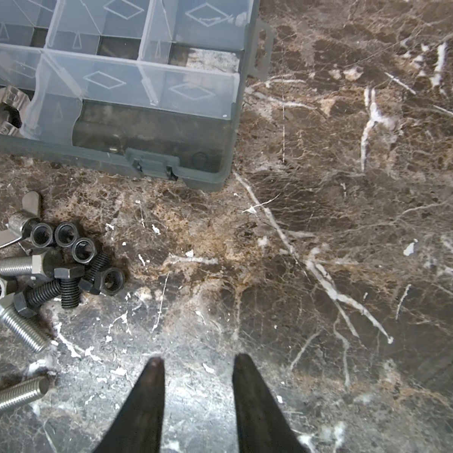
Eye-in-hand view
**Question:** What's the approach-axis offset to the lone wing nut located at column 16, row 227 from the fingertips? Answer in a sentence.
**Answer:** Only counting the approach direction, the lone wing nut located at column 16, row 227 is forward of the fingertip plane by 132 millimeters.

**Question:** Which way, and how far, should the hand shift sideways to be centered on the lone wing nut located at column 16, row 227? Answer in a sentence.
**Answer:** Measured left/right from the fingertips, the lone wing nut located at column 16, row 227 sits 154 millimeters to the left.

